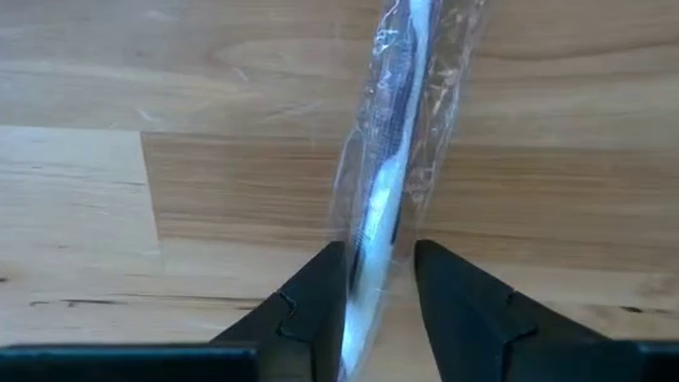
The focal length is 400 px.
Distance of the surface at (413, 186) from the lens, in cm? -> 9.8
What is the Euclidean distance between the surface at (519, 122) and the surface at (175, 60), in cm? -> 8.0
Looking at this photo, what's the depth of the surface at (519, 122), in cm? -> 8.8
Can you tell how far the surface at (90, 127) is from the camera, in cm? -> 10.4
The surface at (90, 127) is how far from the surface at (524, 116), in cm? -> 10.6
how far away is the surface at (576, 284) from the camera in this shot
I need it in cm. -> 10.0
